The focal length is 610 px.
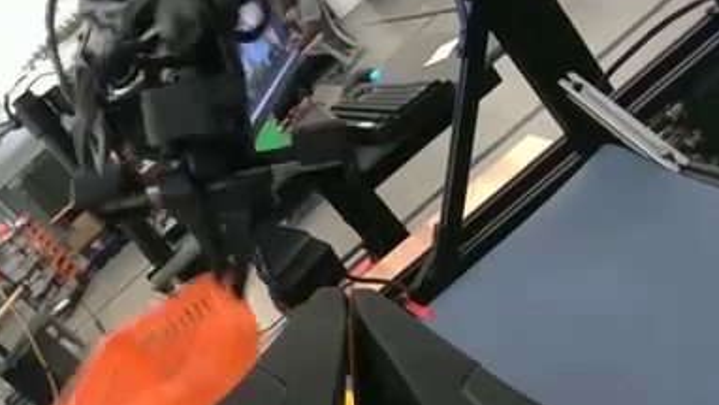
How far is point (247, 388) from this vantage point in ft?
0.21

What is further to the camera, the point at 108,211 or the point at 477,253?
the point at 477,253

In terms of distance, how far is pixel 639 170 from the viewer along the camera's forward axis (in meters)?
0.65

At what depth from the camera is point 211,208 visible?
15.18 inches

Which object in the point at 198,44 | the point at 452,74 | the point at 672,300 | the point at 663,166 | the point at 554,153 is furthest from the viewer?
the point at 452,74

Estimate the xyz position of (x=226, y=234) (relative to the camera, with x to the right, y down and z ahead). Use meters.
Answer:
(-0.087, 0.021, 0.389)

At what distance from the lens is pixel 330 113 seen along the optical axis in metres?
1.18

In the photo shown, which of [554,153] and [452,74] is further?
[452,74]

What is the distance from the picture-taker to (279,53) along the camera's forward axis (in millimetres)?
1259

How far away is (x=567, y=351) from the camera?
52.6cm

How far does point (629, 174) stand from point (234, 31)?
46.1 cm

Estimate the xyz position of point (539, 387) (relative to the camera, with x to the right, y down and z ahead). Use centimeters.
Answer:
(14.5, 15.1, 51.6)

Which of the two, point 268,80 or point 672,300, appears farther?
point 268,80

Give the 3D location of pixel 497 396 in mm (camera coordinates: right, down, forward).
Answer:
(15, 21, 69)

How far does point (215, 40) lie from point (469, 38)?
1.250 feet

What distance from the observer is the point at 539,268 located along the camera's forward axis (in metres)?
0.63

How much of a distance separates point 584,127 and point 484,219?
0.493 ft

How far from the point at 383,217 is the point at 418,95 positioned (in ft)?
0.75

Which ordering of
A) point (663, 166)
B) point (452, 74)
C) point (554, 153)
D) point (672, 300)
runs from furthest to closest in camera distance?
point (452, 74), point (554, 153), point (663, 166), point (672, 300)

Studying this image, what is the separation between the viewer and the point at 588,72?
733 mm

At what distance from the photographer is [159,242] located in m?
1.08

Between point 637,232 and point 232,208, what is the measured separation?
1.278ft

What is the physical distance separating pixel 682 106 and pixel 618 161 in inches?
4.41
